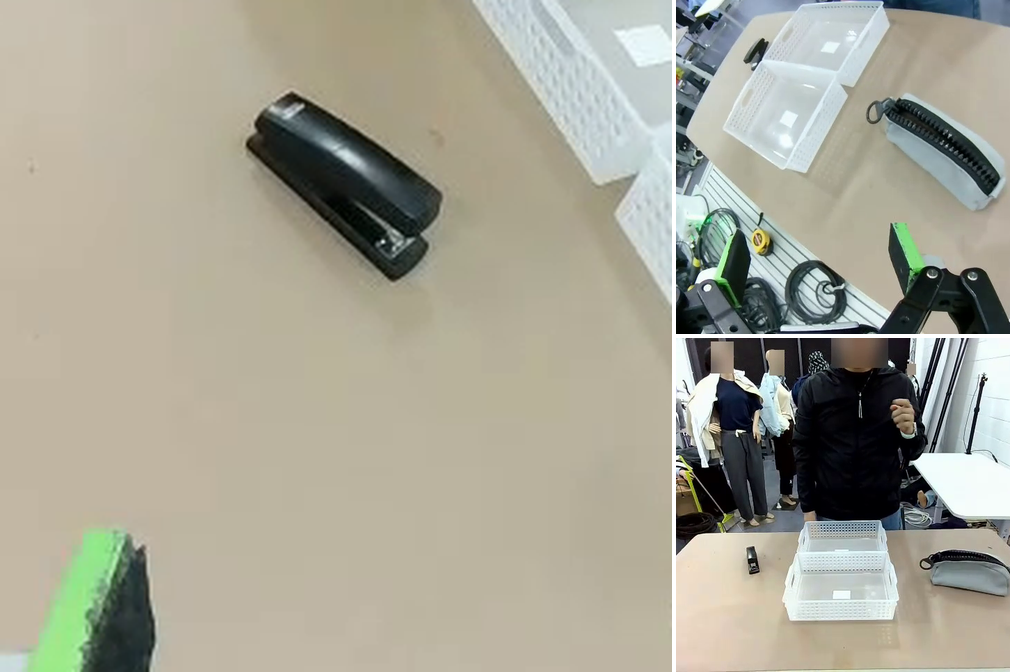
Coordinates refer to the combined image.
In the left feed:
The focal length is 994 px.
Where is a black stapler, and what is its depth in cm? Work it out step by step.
Location: (341, 181)
Opposite edges: (318, 212), (379, 144)
Span in pixels = sqrt((379 - 318)**2 + (212 - 144)**2) = 91 px
True span ~ 5.3 cm
Depth = focal length * true span / span in pixels = 994 * 5.3 / 91 = 57.9 cm
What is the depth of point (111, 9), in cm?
60.2
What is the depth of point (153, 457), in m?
0.470
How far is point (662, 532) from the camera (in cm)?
52.6
